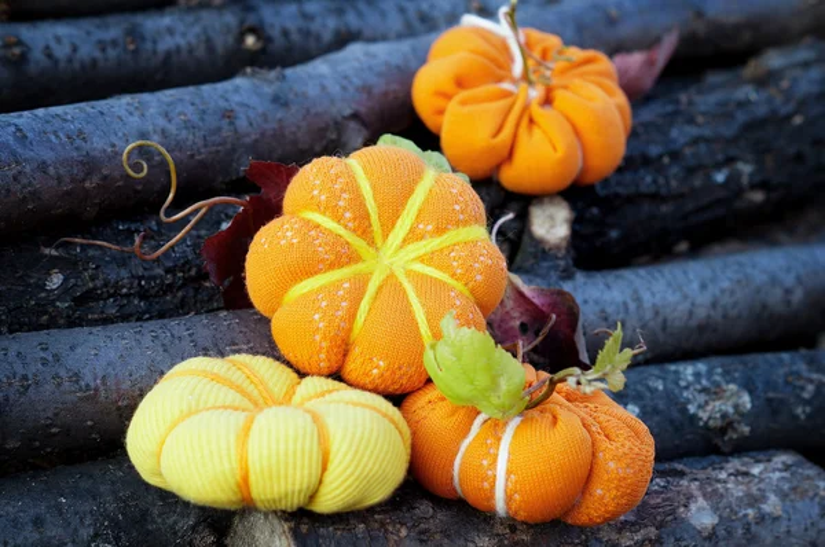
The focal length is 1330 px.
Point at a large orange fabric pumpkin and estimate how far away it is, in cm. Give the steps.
Pixel: (373, 267)
Edge pixels: (274, 325), (480, 204)
Size in pixels = sqrt((480 - 274)**2 + (325 - 204)**2) = 239 px
Physical size ~ 8.2 cm
Distance = focal length * physical size / size in pixels = 1330 * 8.2 / 239 = 45.6 cm
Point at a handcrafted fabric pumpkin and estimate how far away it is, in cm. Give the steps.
Pixel: (267, 437)
Edge pixels: (132, 423), (407, 454)
Size in pixels = sqrt((407 - 132)**2 + (454 - 423)**2) = 277 px
Physical size ~ 8.6 cm
Distance = focal length * physical size / size in pixels = 1330 * 8.6 / 277 = 41.3 cm
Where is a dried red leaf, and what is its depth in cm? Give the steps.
Pixel: (245, 230)
Edge pixels: (224, 305), (277, 162)
Size in pixels = sqrt((277 - 224)**2 + (305 - 162)**2) = 153 px
Physical size ~ 5.8 cm
Distance = focal length * physical size / size in pixels = 1330 * 5.8 / 153 = 50.4 cm
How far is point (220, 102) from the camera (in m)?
0.582
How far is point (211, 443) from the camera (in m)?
0.406
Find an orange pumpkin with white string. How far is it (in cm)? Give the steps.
Pixel: (534, 456)
Edge pixels: (413, 443), (652, 467)
Size in pixels = sqrt((652 - 413)**2 + (467 - 443)**2) = 240 px
Physical size ~ 7.9 cm
Distance = focal length * physical size / size in pixels = 1330 * 7.9 / 240 = 43.8 cm
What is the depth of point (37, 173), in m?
0.508
